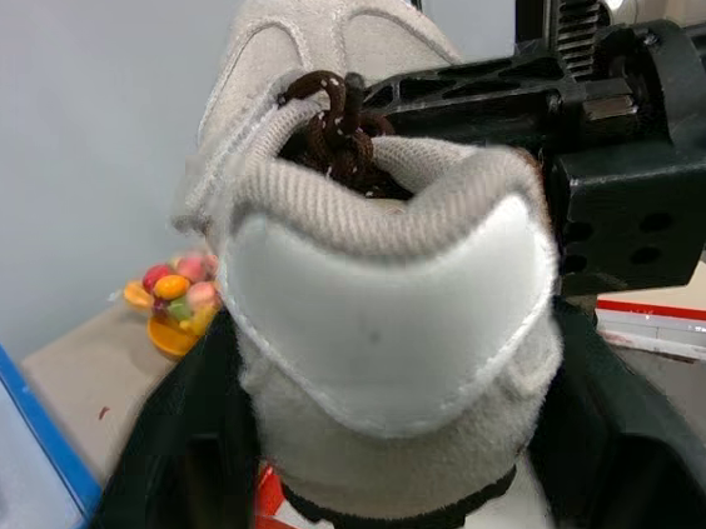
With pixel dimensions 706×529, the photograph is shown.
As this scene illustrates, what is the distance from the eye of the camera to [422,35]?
13.5 cm

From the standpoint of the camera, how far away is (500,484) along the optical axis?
0.074 m

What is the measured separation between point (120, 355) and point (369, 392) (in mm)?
515

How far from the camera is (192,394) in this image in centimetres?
6.6

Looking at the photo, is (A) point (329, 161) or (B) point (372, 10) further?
(B) point (372, 10)

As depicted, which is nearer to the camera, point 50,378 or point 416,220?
point 416,220

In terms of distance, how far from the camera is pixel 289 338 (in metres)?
0.062

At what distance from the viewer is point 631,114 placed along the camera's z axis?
8.1 cm

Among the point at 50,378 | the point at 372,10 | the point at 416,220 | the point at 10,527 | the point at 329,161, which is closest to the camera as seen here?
the point at 416,220

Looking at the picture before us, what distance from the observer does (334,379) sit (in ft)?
0.201

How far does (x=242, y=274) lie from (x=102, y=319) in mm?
587

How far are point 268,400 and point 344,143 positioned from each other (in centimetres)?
4.1

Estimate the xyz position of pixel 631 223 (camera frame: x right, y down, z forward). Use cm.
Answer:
(4.7, -0.7, 8.4)

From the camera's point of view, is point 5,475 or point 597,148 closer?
point 597,148

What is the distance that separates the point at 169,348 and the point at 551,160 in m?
0.451

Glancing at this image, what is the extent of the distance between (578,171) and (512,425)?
1.67 inches

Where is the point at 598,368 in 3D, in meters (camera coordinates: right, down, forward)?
(0.034, 0.014, 0.068)

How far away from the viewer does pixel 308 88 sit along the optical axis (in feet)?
0.272

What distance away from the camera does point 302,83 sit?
8.4 cm

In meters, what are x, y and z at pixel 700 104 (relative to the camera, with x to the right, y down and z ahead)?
(0.056, -0.026, 0.080)

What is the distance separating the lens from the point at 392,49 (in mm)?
133

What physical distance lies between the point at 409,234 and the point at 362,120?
0.110 feet

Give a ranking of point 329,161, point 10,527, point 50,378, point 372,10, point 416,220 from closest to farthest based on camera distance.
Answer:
1. point 416,220
2. point 329,161
3. point 372,10
4. point 10,527
5. point 50,378
